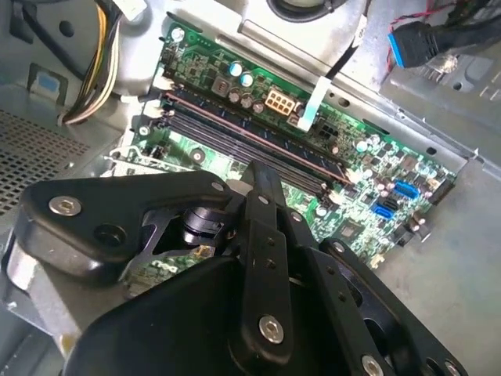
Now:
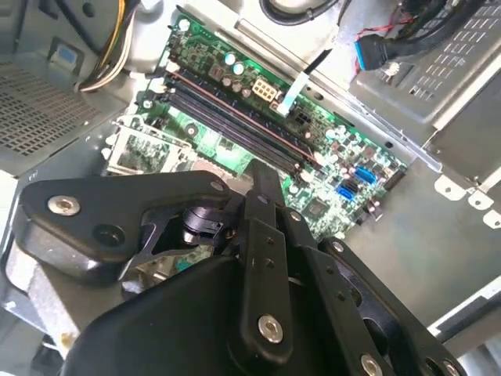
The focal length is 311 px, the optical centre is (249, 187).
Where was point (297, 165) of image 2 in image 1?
[324, 185]
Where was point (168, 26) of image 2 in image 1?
[160, 38]
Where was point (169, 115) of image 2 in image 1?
[170, 141]
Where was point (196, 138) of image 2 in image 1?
[204, 163]
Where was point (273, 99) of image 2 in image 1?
[291, 112]
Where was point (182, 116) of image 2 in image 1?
[186, 140]
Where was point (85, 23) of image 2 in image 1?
[64, 44]
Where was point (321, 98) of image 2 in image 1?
[347, 104]
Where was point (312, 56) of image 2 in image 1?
[334, 55]
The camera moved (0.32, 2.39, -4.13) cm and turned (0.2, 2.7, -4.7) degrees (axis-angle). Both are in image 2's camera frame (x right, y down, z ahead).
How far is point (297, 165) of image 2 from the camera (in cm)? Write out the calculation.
Same point in image 1: (324, 185)
Lens distortion: small
Without the rotation = (324, 185) rotated by (-0.2, -2.7, 4.7) degrees = (309, 192)
Parallax in y = 192 − 165 = 27 px
Pixels from centre = 192 − 187 = 5 px
Depth = (focal length × move down − pixels from centre × move ahead) / parallax = (311 × 2.39 − 5 × (-4.13)) / 27 = (743.29 − (-20.65)) / 27 = 763.94 / 27 = 28.3 cm
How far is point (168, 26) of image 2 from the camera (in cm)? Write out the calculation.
Same point in image 1: (160, 38)
Lens distortion: small
Without the rotation = (160, 38) rotated by (-0.2, -2.7, 4.7) degrees = (157, 30)
Parallax in x = 157 − 168 = -11 px
Pixels from centre = 157 − 249 = -92 px
Depth = (focal length × move right − pixels from centre × move ahead) / parallax = (311 × 0.32 − (-92) × (-4.13)) / (-11) = (99.52 − 379.96) / (-11) = -280.44 / (-11) = 25.5 cm
